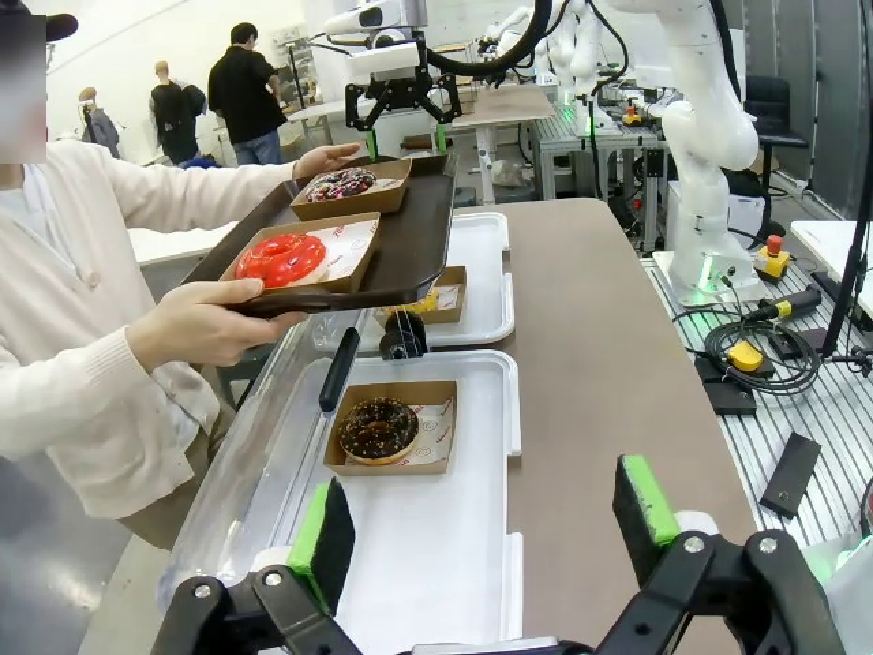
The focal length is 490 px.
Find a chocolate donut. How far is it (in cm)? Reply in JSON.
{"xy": [379, 430], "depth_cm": 55.5}
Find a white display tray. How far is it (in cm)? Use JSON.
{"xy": [480, 235], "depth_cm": 97.5}
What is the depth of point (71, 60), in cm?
340.3
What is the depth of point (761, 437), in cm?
64.9
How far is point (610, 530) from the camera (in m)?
0.439
